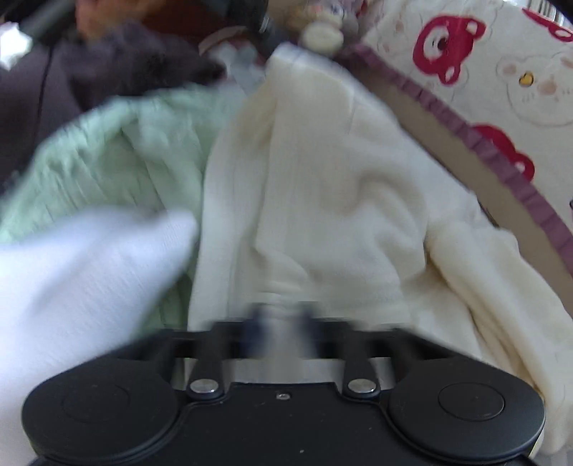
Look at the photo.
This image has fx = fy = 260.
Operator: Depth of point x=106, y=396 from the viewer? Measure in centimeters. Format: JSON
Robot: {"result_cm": 4.4}
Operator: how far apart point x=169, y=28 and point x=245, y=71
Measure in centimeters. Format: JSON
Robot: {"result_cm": 26.1}
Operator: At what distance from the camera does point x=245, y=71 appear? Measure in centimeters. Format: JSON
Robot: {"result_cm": 62.9}
